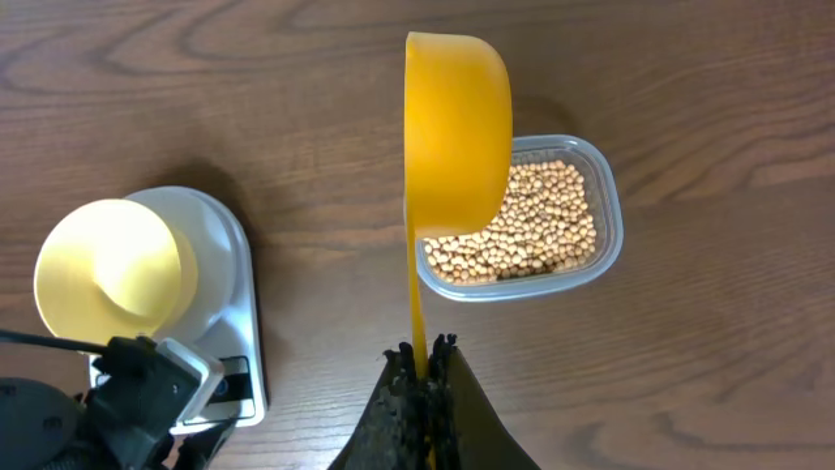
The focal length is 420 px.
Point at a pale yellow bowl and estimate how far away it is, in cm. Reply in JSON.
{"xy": [112, 266], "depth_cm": 36.4}
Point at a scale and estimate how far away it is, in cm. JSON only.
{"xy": [230, 248], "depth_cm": 36.7}
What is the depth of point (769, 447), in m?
0.357
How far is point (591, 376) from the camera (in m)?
0.372
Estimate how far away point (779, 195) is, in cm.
38.2
